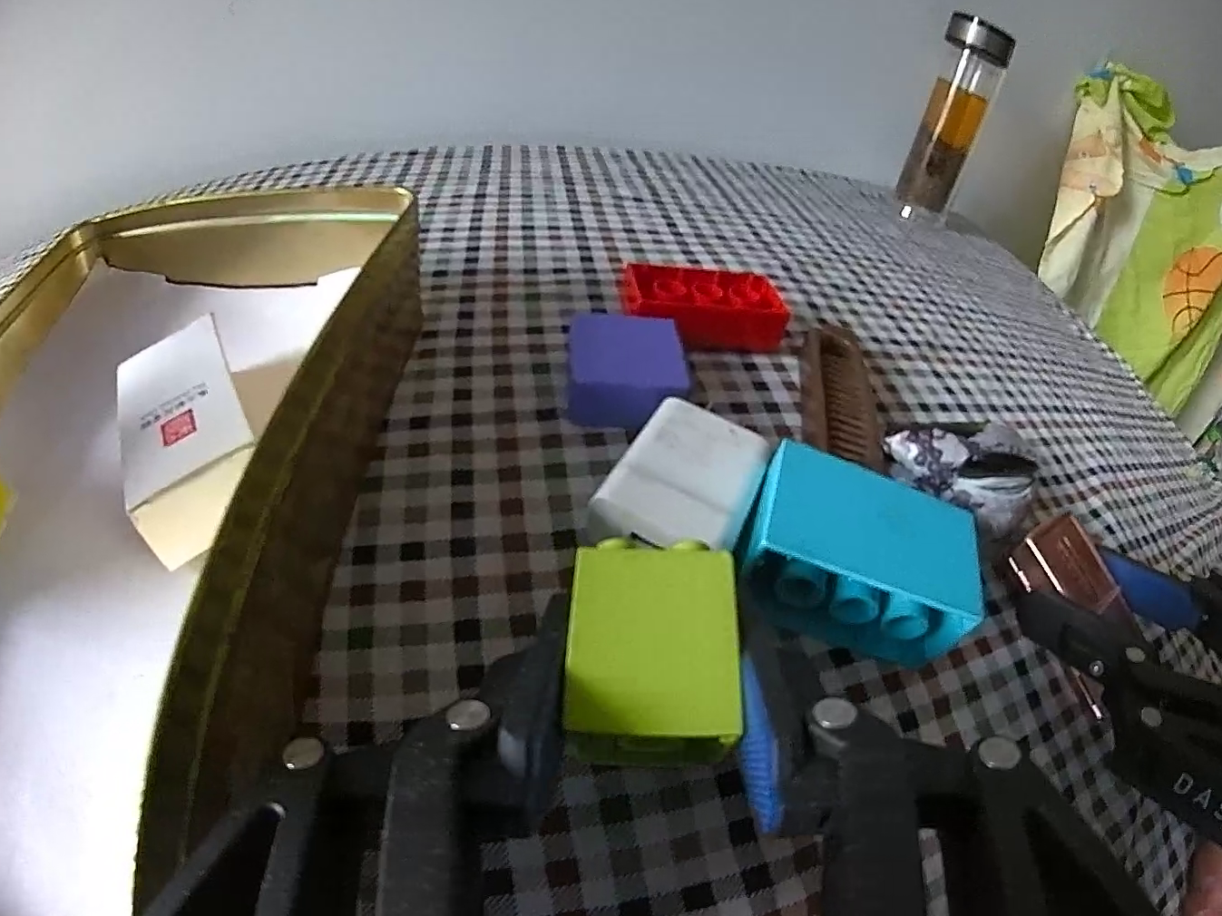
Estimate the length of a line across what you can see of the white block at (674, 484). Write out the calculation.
True span ≈ 3.5 cm
Opposite edges: (619, 461), (746, 516)
Apparent span = √((746 - 619)² + (516 - 461)²) = 138 px
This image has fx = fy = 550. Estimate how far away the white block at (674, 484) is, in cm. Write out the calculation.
Distance from the camera = focal length · true span / apparent span = 550 · 3.5 / 138 = 13.9 cm
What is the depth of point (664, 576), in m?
0.104
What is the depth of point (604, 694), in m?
0.089
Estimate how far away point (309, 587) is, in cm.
11.0
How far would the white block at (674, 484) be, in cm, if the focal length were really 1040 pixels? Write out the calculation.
Distance from the camera = focal length · true span / apparent span = 1040 · 3.5 / 138 = 26.4 cm
